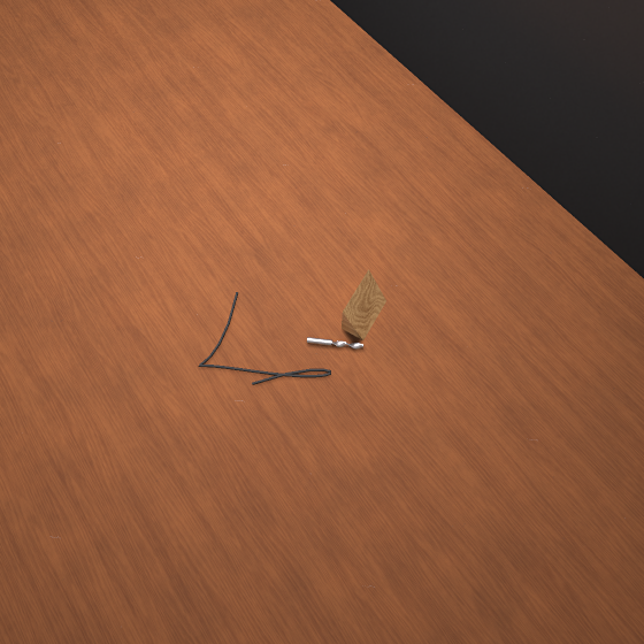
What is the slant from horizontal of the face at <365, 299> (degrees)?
62
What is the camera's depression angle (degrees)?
71
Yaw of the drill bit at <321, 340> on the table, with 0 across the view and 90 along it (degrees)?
7
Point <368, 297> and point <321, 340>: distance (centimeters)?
8
